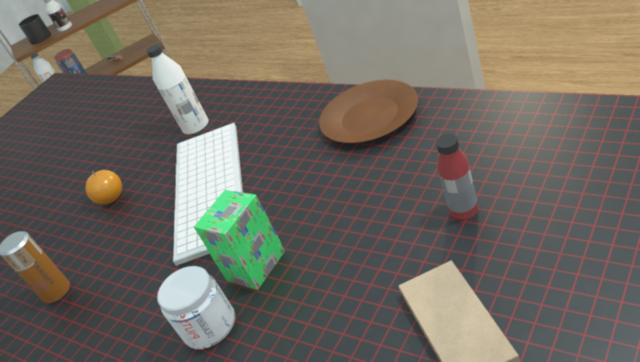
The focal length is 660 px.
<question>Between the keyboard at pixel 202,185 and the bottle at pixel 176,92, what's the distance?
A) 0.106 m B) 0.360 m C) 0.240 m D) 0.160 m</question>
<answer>C)</answer>
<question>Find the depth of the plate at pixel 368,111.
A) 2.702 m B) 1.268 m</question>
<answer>B)</answer>
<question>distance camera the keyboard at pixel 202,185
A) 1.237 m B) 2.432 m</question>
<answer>A)</answer>
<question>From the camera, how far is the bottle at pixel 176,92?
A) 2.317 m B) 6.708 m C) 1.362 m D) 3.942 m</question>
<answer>C)</answer>
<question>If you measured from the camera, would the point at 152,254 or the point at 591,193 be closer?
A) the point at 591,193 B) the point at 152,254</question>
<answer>A)</answer>
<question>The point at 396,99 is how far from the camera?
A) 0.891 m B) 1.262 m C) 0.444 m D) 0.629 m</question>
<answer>B)</answer>
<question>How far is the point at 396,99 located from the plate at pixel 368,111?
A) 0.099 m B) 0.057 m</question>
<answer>B)</answer>
